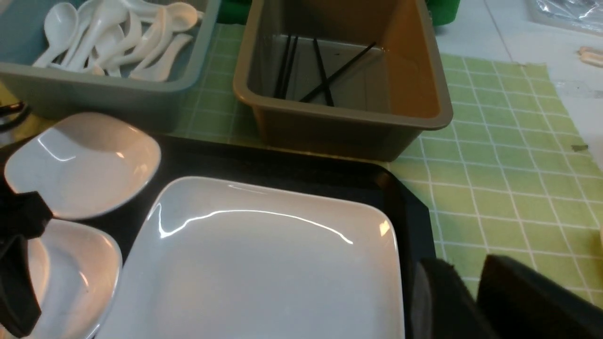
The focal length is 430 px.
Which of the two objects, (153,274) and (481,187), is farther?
(481,187)

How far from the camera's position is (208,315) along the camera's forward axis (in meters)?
0.37

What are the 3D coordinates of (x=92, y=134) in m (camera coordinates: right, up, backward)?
(-0.234, 0.046, -0.463)

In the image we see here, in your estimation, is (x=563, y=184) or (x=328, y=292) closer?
(x=328, y=292)

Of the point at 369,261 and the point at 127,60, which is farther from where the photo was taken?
the point at 127,60

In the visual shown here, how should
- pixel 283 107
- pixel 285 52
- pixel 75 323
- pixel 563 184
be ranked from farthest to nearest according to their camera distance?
pixel 285 52, pixel 563 184, pixel 283 107, pixel 75 323

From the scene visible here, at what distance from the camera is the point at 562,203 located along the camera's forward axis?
0.49 m

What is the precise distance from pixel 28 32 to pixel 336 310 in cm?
46.3

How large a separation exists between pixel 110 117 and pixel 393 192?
317 mm

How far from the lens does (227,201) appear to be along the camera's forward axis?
435 millimetres

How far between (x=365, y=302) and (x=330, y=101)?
0.29 m

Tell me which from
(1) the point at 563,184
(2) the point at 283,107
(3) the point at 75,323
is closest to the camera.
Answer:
(3) the point at 75,323

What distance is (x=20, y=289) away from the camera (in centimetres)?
26.9

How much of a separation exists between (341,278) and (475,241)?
155 millimetres

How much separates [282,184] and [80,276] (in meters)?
0.21

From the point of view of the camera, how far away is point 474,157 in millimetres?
535

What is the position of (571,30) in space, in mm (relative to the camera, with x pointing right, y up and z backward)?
(480, 270, -785)

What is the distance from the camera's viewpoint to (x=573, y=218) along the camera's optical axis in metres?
0.48

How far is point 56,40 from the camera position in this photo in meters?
0.51

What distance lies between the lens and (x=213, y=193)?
0.43 meters

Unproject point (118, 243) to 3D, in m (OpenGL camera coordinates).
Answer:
(-0.176, -0.061, -0.395)

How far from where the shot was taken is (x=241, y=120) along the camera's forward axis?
53.2 centimetres

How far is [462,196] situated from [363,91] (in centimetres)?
20.4
